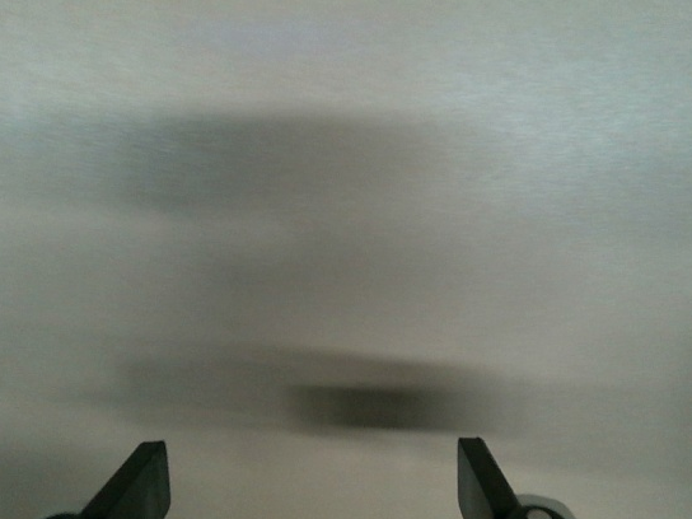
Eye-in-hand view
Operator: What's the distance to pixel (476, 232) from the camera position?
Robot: That's 16.9 cm.
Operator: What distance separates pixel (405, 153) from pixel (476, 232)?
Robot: About 3.6 cm apart.
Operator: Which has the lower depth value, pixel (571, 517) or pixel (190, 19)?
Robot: pixel (190, 19)
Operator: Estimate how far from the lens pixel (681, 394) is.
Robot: Roughly 17.4 cm from the viewpoint.
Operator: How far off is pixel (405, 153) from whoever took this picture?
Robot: Somewhere near 16.6 cm.
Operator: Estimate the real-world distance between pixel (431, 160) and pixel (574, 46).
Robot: It comes to 5.6 cm.
